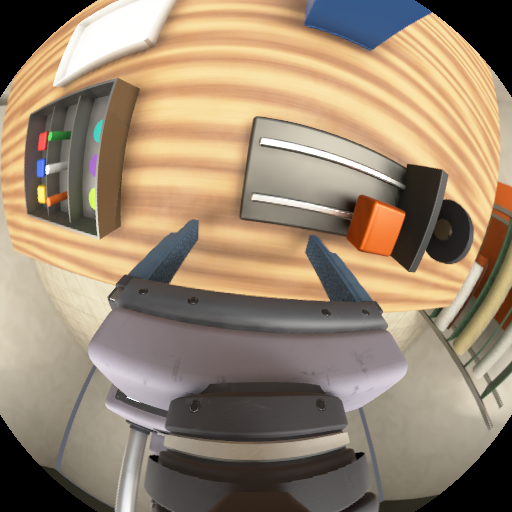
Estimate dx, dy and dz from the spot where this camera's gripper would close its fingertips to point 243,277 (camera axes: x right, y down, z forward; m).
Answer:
(-0.016, 0.054, 0.052)

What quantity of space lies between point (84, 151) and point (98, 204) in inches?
4.62

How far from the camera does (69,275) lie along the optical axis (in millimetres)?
1256

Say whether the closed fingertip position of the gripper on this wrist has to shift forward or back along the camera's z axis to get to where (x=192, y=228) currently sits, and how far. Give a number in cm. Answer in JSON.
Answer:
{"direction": "back", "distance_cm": 3.2}

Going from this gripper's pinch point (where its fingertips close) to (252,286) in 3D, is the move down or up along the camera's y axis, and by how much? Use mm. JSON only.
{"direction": "down", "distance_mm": 68}

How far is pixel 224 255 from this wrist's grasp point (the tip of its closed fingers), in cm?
5.8

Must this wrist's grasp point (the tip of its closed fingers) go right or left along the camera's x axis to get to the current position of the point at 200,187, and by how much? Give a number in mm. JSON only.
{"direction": "left", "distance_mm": 64}

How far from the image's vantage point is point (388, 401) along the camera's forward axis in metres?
1.928

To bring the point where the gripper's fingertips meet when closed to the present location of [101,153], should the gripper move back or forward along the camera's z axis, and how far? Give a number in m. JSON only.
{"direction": "back", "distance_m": 0.080}

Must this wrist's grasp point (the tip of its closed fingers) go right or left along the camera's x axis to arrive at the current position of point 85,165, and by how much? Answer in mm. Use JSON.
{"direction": "left", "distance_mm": 255}

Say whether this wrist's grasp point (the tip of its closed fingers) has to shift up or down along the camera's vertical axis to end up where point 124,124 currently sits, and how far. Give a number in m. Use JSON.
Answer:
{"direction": "up", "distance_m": 0.140}

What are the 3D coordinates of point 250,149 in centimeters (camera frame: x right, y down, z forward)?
(-0.6, -11.0, 16.5)

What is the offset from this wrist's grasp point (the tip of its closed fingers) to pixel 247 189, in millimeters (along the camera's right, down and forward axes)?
(-7, -48, -22)

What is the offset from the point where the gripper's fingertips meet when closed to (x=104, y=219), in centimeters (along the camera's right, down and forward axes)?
(-19.3, -2.4, -3.4)

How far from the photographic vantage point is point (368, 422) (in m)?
2.094

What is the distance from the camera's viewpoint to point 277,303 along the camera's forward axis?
0.077 metres

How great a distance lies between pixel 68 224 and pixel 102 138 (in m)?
0.149

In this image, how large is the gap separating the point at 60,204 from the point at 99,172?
0.613 feet

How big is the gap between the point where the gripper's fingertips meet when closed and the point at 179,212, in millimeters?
100

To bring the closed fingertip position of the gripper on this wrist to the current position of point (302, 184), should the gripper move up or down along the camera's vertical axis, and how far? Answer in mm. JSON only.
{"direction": "up", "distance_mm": 55}
